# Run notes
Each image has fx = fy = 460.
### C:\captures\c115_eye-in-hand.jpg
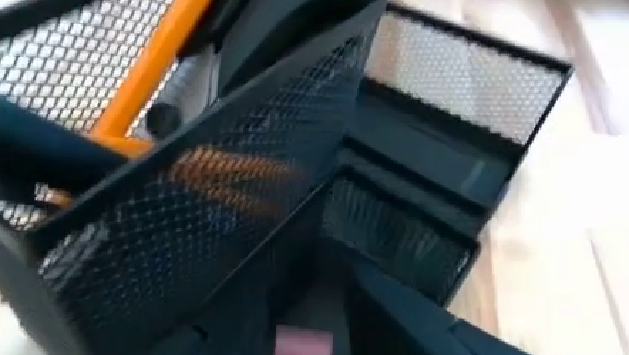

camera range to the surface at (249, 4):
122 millimeters
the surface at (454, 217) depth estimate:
203 millimeters
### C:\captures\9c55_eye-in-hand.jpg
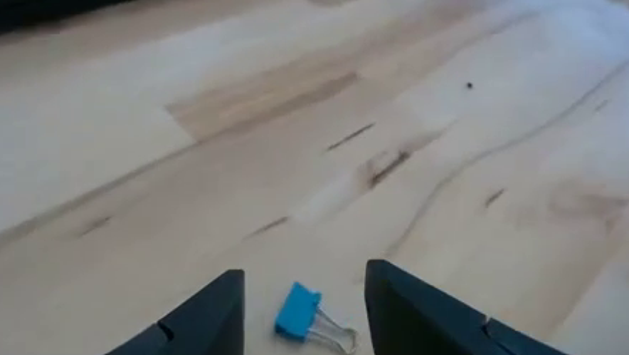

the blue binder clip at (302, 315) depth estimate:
134 millimeters
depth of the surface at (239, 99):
195 millimeters
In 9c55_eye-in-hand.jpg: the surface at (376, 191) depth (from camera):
178 millimeters
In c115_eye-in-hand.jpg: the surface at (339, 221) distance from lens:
189 millimeters
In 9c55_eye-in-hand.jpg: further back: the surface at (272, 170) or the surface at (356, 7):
the surface at (356, 7)
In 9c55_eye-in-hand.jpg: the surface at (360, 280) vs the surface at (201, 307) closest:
the surface at (201, 307)
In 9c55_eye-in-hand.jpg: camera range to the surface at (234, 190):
162 millimeters
